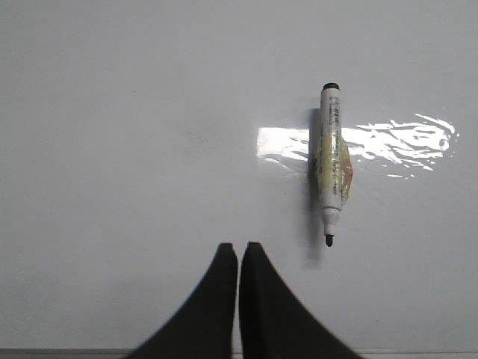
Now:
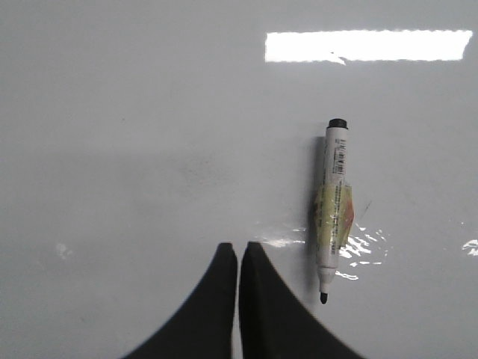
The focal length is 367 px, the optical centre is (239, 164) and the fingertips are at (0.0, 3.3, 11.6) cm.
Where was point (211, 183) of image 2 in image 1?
[215, 145]
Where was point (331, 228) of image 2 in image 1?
[332, 171]
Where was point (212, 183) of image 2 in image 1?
[216, 145]
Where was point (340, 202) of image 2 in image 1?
[339, 149]
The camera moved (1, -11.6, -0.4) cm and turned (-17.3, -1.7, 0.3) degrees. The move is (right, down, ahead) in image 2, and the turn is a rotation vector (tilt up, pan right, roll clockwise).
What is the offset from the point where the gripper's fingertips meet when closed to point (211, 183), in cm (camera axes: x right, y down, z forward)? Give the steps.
Same point in image 1: (215, 145)
Lens distortion: small
With the camera's turn undone = (215, 145) rotated by (17.3, 1.7, -0.3) degrees = (224, 29)
Shift in y = 29 − 183 = -154 px
Pixels from centre = 29 − 164 = -135 px
Depth = (focal length × move down − pixels from centre × move ahead) / shift = (367 × (-11.6) − (-135) × (-0.4)) / (-154) = (-4257.2 − 54) / (-154) = -4311.2 / (-154) = 28.0 cm
Right of the camera = (x − centre x) × depth / focal length = (211 − 239) × 28.0 / 367 = -2.1 cm
Down from the camera = (y − centre y) × depth / focal length = (183 − 164) × 28.0 / 367 = 1.4 cm
From the fingertips = (right, down, depth) − fingertips = (-2.1, 1.4, 28.0) − (0.0, 3.3, 11.6) = (-2.1, -1.9, 16.4) cm
If I closed now, would that point be between the fingertips? no
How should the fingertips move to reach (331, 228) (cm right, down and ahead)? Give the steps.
Same point in image 1: (332, 171)
Lens distortion: small
With the camera's turn undone = (332, 171) rotated by (17.3, 1.7, -0.3) degrees = (348, 56)
Shift in y = 56 − 228 = -172 px
Pixels from centre = 56 − 164 = -108 px
Depth = (focal length × move down − pixels from centre × move ahead) / shift = (367 × (-11.6) − (-108) × (-0.4)) / (-172) = (-4257.2 − 43.2) / (-172) = -4300.4 / (-172) = 25.0 cm
Right of the camera = (x − centre x) × depth / focal length = (331 − 239) × 25.0 / 367 = 6.3 cm
Down from the camera = (y − centre y) × depth / focal length = (228 − 164) × 25.0 / 367 = 4.4 cm
From the fingertips = (right, down, depth) − fingertips = (6.3, 4.4, 25.0) − (0.0, 3.3, 11.6) = (6.3, 1.1, 13.4) cm
If I closed now, would that point be between the fingertips? no
